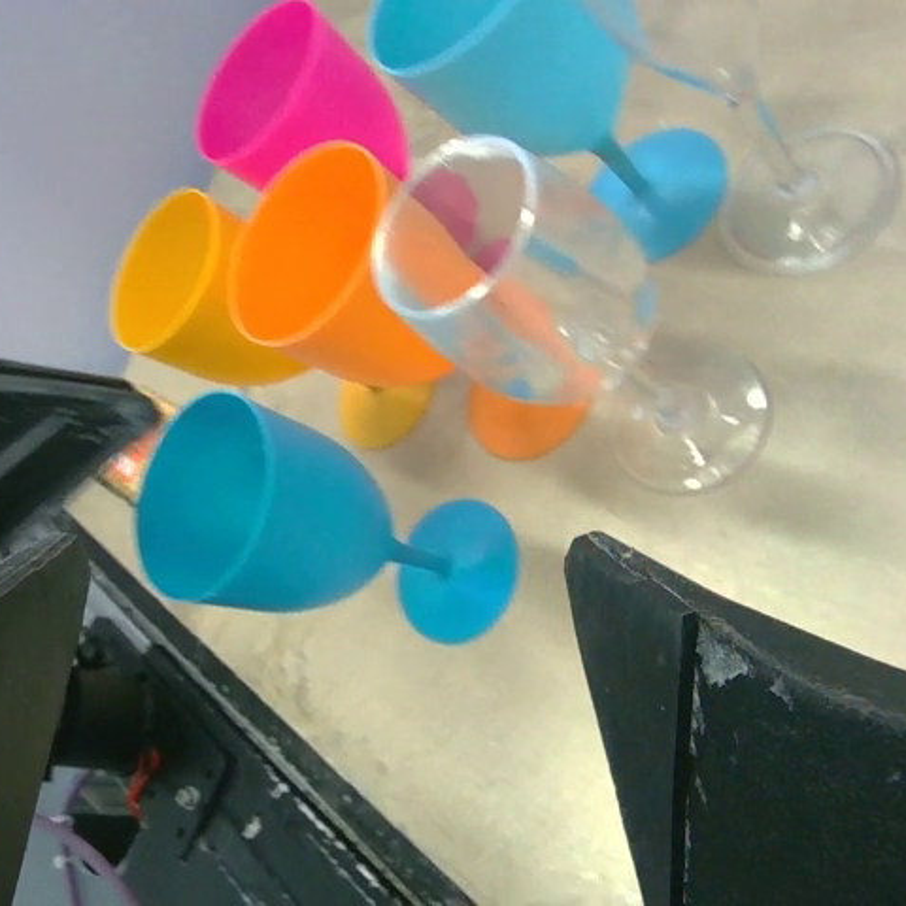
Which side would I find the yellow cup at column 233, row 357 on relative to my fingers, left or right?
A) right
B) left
B
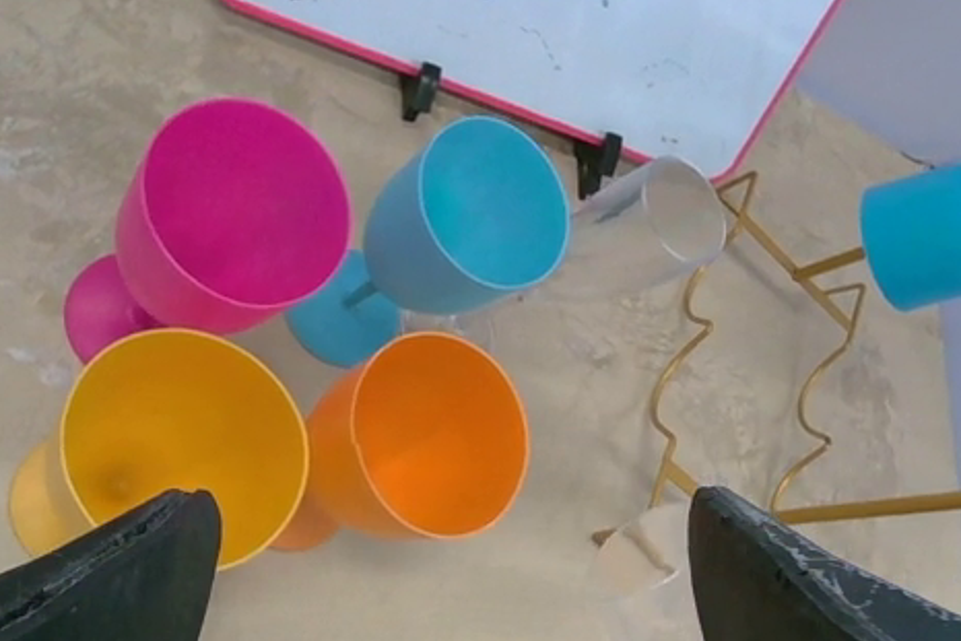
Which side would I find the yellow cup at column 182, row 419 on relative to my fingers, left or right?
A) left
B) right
A
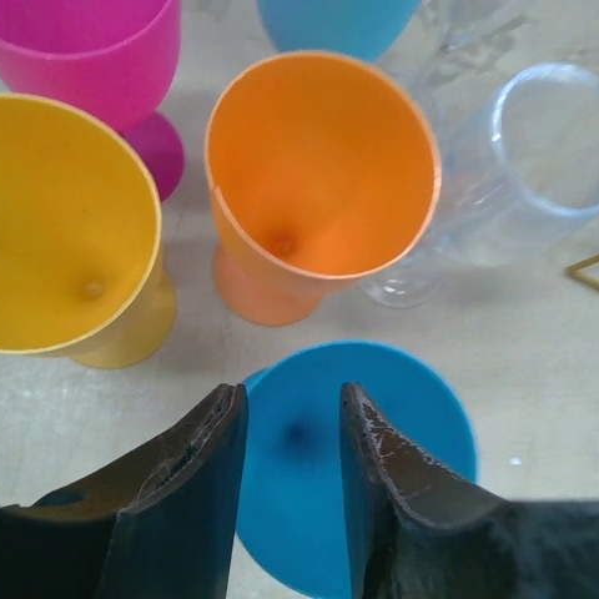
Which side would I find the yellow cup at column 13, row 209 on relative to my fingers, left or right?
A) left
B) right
A
